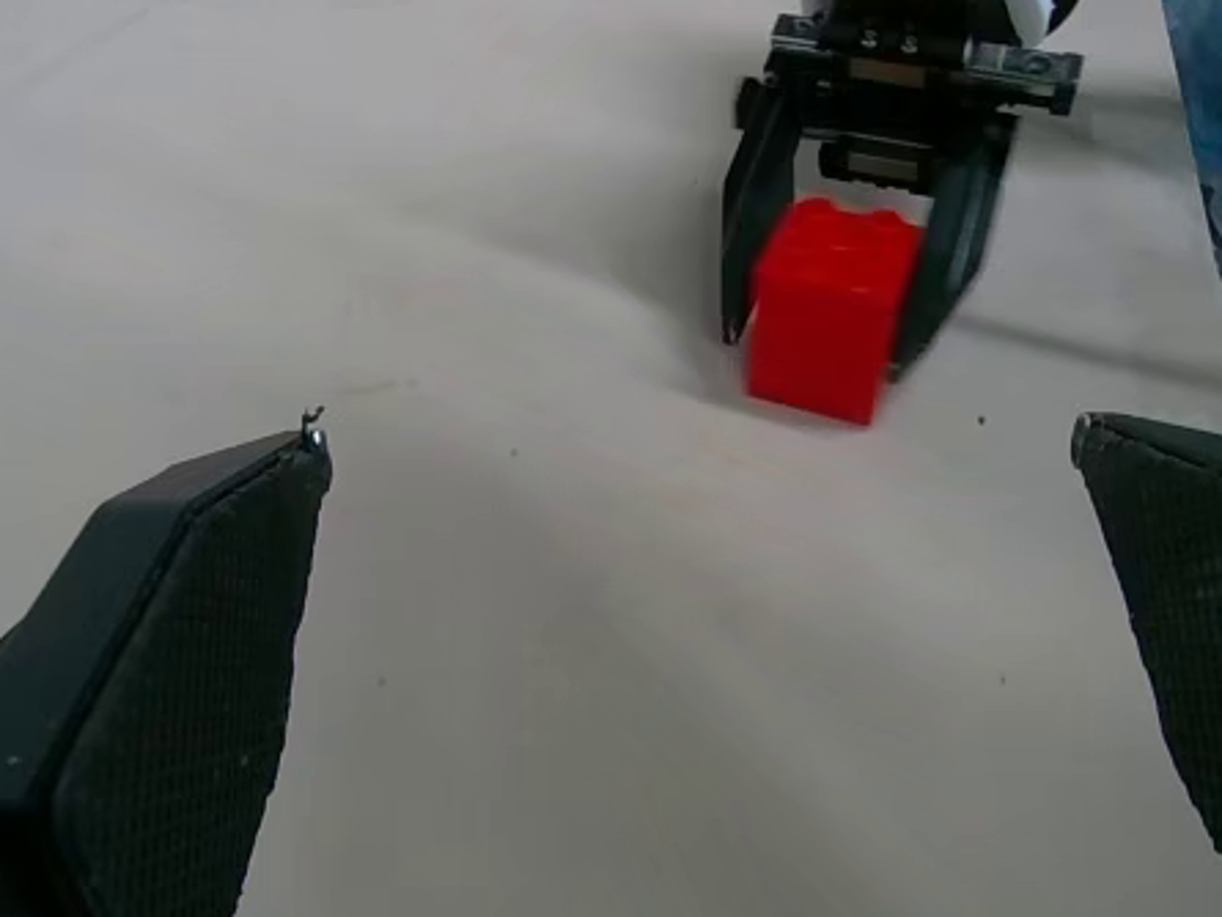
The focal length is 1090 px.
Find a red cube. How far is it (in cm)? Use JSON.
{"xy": [838, 267], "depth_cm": 23.5}
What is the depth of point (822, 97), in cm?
28.1
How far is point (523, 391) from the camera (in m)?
0.260
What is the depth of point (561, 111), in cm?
36.8
